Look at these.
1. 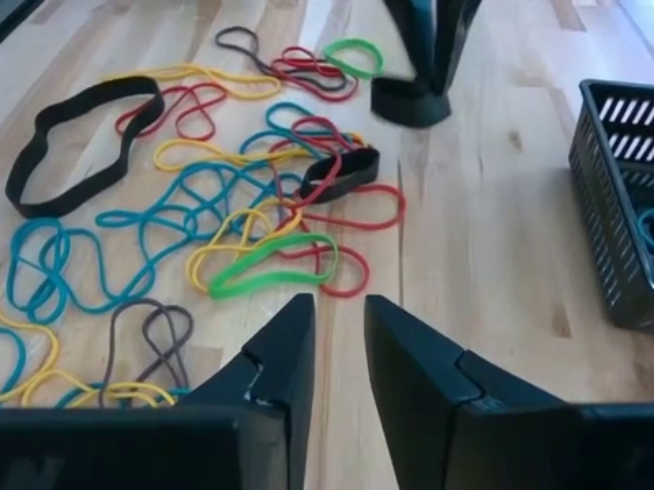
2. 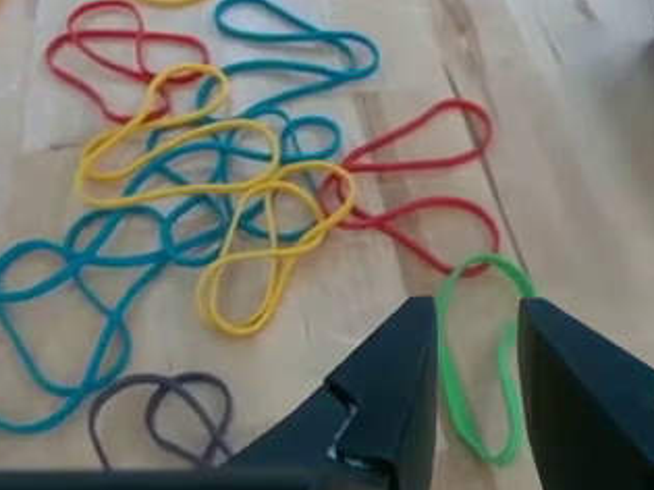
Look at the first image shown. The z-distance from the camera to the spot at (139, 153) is 306 mm.
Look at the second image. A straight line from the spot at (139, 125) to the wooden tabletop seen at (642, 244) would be 201 mm long.
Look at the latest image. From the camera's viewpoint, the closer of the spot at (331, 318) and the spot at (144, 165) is the spot at (331, 318).
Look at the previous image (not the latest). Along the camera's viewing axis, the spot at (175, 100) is 343 mm out.
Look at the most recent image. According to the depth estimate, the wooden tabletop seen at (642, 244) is 245 mm from the camera.
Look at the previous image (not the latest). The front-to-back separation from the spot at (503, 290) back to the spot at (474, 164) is 60 mm.
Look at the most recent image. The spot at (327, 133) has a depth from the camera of 277 mm.
